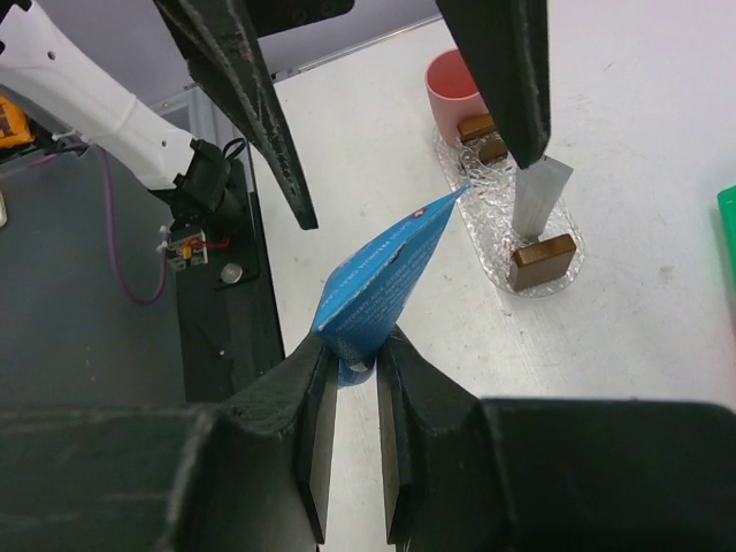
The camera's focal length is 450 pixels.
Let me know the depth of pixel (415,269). Roughly 9.9 centimetres.
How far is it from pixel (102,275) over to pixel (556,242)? My estimate is 61.9 centimetres.
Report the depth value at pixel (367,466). 48.5 centimetres or so.
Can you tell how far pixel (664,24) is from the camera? Around 59.8 centimetres.
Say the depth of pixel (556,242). Around 44.2 centimetres.
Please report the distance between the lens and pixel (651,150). Roughly 54.0 centimetres.
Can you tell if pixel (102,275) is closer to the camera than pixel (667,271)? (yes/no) no
